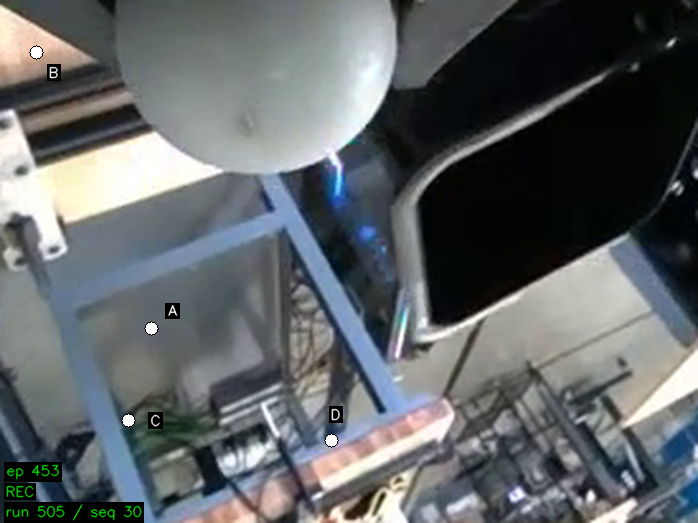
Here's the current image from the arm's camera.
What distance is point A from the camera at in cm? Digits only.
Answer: 225
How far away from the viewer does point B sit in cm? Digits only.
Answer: 57
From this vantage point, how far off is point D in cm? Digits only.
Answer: 178
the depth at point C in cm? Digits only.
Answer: 271
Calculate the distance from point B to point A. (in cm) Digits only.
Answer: 175
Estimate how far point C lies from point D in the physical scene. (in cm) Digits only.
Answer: 116
